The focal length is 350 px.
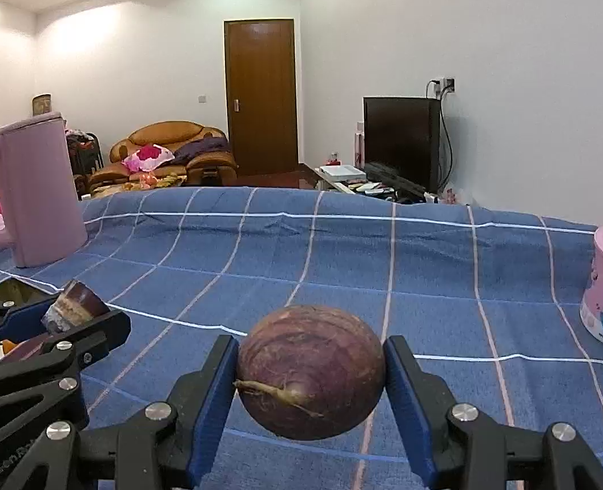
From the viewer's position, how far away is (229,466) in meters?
0.163

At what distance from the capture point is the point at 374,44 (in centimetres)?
212.6

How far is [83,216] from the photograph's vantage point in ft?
1.723

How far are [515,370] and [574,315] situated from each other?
0.127 m

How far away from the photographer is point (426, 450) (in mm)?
64

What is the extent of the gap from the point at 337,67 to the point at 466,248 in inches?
119.77

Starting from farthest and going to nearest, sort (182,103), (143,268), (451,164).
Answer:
1. (182,103)
2. (451,164)
3. (143,268)

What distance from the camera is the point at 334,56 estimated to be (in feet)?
9.626

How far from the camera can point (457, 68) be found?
136.8 centimetres

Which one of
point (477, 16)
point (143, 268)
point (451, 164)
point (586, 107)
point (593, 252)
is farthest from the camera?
point (451, 164)

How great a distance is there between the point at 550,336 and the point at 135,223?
531mm

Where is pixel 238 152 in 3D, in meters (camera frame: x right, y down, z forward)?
(-0.811, -1.191, 4.350)

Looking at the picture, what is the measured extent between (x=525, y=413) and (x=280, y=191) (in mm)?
364

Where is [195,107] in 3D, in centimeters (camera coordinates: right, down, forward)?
(-132.1, -171.8, 399.2)

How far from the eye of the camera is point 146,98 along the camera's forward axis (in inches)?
148.78

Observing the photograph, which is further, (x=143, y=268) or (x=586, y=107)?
(x=586, y=107)

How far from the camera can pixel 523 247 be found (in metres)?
0.318

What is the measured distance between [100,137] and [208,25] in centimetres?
195.5

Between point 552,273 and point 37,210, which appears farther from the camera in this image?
point 37,210

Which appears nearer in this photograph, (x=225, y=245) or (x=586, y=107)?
(x=225, y=245)

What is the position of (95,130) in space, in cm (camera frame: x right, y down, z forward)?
(-261.1, -146.0, 372.5)

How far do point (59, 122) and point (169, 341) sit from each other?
393 mm

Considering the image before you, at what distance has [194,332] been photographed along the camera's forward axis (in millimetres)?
280
